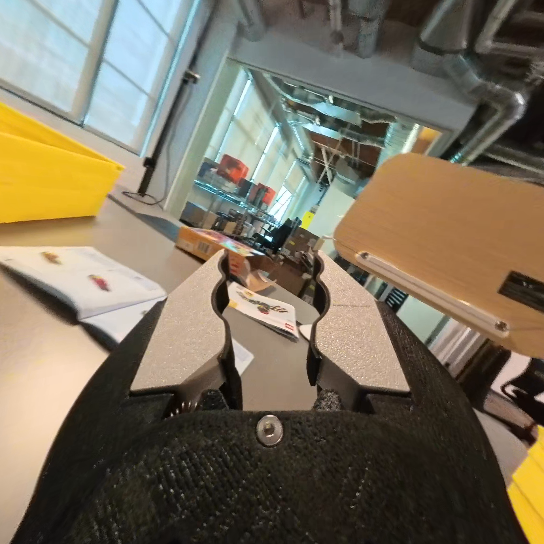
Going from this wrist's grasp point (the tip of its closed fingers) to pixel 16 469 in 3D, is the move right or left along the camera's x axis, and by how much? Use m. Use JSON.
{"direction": "left", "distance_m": 0.116}

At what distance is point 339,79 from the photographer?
254.8 cm

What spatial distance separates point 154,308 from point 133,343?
0.02 m

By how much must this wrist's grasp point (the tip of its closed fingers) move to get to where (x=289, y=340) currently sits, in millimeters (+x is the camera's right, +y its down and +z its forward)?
(26, 118, 195)

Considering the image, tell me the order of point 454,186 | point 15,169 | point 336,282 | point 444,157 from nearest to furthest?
point 336,282
point 15,169
point 454,186
point 444,157

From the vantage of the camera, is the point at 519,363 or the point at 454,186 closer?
the point at 454,186

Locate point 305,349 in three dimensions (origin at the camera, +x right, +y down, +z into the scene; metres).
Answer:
(0.051, 0.118, 0.346)

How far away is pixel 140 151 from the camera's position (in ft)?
10.08

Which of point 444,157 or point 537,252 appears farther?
point 444,157

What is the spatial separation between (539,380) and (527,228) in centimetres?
296.7

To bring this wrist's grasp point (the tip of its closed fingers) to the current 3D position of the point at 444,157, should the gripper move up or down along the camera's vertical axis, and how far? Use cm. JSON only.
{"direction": "up", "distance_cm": 150.3}

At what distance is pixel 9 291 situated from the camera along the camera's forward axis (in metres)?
0.19

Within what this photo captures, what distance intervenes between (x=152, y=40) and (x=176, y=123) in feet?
2.61

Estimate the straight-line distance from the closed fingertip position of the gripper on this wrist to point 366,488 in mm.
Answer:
125

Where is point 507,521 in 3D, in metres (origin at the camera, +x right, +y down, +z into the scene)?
(0.043, 0.045, 0.041)

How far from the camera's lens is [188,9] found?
107.29 inches

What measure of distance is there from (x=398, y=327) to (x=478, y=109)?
3.54m

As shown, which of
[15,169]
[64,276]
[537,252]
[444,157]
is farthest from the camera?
[444,157]

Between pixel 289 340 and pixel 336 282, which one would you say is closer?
pixel 336 282

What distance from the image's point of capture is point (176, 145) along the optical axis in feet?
10.25

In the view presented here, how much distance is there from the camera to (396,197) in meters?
0.40

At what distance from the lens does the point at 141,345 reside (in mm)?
74

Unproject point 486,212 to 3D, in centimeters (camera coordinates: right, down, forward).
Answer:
(32.9, -9.2, 35.0)

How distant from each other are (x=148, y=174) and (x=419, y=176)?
2.683 feet

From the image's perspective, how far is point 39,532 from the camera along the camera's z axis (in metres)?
0.04

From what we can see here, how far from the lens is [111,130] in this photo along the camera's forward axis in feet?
8.73

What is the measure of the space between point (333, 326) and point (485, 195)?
17.31 inches
